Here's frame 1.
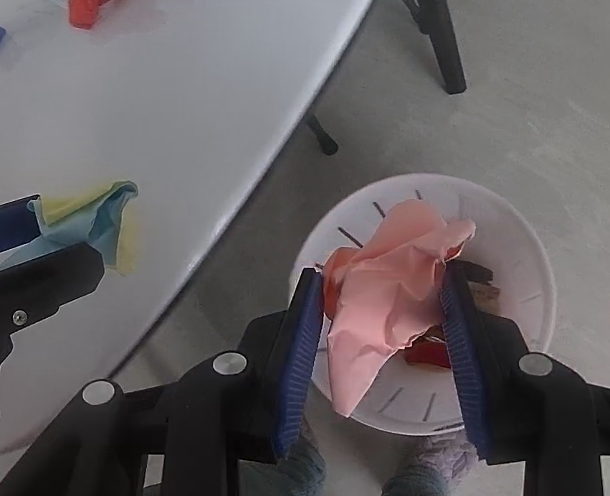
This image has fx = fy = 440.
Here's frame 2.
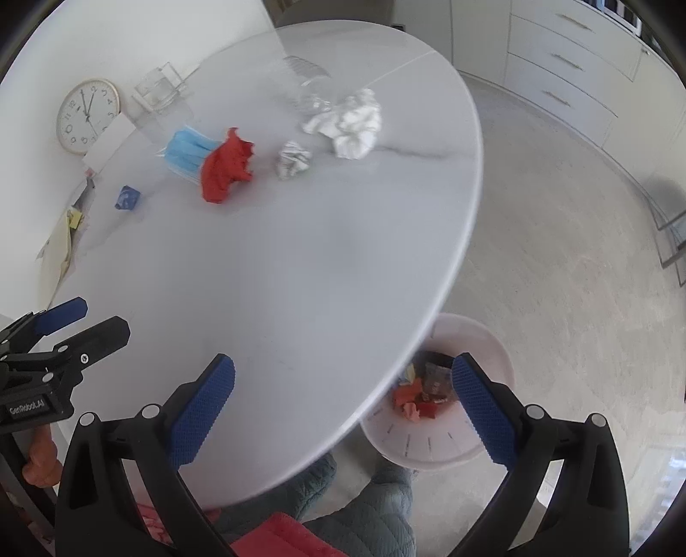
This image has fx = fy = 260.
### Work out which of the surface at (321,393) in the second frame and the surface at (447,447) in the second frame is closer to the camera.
The surface at (321,393) in the second frame.

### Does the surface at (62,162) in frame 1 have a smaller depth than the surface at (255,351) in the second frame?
No.

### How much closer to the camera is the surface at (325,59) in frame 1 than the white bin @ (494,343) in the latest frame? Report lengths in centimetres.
12.8 cm.

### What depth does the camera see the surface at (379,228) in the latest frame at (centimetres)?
20.3 cm.

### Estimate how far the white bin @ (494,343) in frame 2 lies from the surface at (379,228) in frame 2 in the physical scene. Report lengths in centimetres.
28.3 cm.

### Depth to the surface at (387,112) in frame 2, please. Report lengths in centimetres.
24.9 cm.

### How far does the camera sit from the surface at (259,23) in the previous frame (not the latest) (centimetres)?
24.2 cm.

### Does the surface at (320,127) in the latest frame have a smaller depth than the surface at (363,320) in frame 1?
No.

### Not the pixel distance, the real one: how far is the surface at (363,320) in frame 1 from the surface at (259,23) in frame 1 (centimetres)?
20.4 cm.

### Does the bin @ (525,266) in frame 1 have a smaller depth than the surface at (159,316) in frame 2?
No.

